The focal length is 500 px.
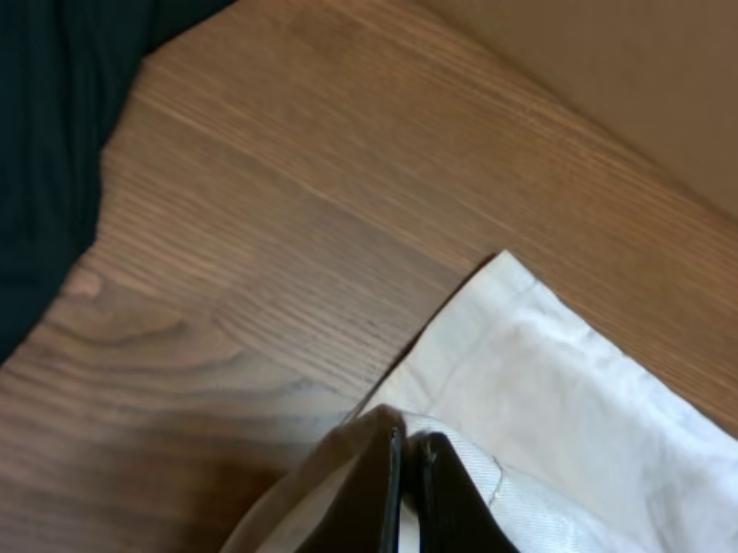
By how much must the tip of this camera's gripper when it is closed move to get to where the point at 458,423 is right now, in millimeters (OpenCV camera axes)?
(40, 43, 163)

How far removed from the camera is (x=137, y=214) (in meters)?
0.243

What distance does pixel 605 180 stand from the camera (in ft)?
1.119

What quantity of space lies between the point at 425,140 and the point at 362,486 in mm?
263

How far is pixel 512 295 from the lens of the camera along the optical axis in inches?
11.46

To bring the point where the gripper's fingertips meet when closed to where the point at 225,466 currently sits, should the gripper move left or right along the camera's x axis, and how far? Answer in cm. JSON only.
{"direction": "left", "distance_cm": 7.0}

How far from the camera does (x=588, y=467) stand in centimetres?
27.3

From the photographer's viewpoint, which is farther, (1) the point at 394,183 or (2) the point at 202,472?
(1) the point at 394,183

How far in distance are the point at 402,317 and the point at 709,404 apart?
8.82 inches

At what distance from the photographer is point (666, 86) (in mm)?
297

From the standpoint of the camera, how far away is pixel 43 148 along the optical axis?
218mm

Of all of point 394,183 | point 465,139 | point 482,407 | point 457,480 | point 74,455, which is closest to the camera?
point 457,480

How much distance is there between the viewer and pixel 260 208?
261mm

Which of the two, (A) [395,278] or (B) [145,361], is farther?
(A) [395,278]

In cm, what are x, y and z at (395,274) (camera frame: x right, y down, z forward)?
(1.5, -0.1, 27.3)

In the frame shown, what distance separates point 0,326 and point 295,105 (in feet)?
0.569

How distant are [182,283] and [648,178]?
325 millimetres

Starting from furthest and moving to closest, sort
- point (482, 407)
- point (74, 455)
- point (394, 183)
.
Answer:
1. point (394, 183)
2. point (482, 407)
3. point (74, 455)

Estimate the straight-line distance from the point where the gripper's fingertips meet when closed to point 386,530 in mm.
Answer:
33

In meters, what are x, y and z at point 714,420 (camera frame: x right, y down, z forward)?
(0.229, 0.096, 0.309)

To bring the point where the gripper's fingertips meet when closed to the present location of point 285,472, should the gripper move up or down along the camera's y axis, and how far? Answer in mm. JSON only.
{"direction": "down", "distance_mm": 54}

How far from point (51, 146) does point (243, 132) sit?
3.41 inches

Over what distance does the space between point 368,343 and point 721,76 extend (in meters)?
0.257

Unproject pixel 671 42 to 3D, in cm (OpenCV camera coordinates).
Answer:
(17.4, -13.5, 27.1)

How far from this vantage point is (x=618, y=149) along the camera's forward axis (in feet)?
1.161

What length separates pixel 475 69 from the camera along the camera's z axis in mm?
333
